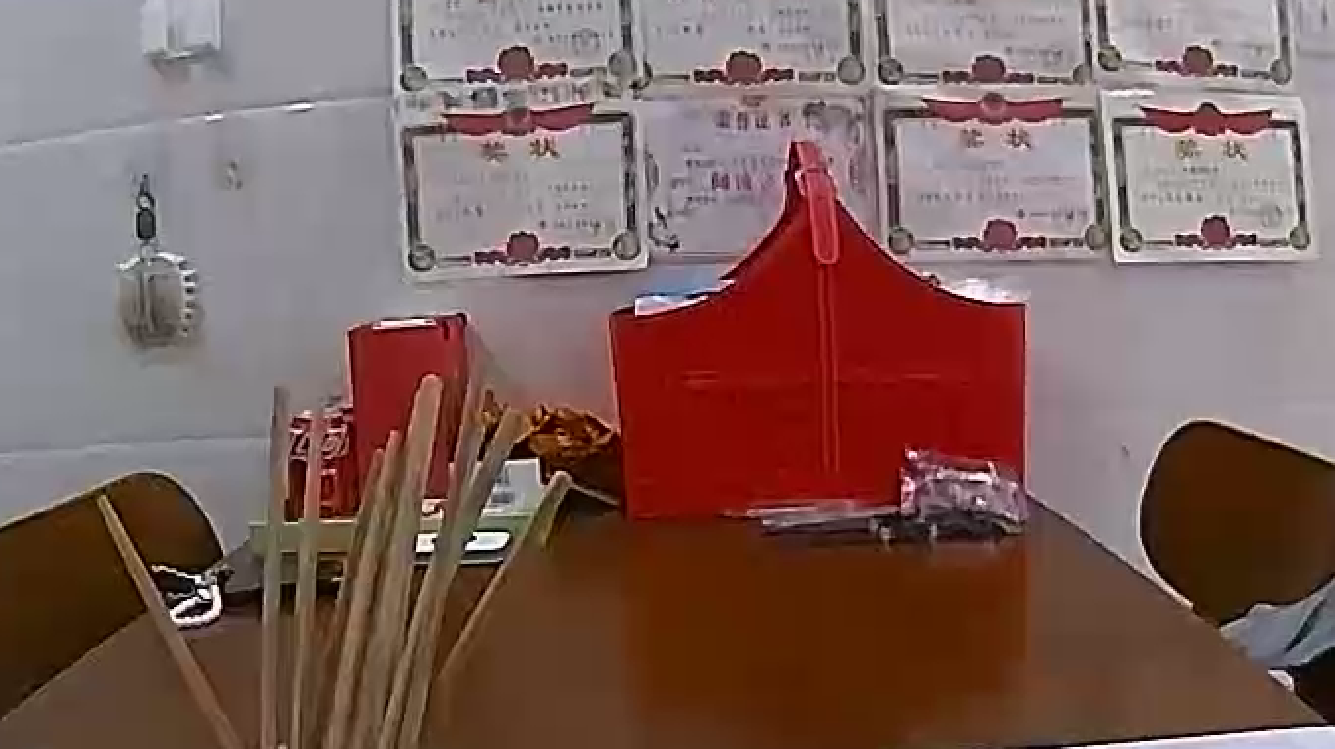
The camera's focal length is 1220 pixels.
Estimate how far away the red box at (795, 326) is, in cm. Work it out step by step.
Real size ≈ 42.3 cm
Edge pixels: (611, 339), (1024, 310)
Apparent size = sqrt((1024 - 611)^2 + (339 - 310)^2) = 414 px
Depth = focal length * real size / apparent size = 1220 * 42.3 / 414 = 124.7 cm
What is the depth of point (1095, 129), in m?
1.378
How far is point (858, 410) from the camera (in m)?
1.215
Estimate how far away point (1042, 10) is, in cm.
135.4
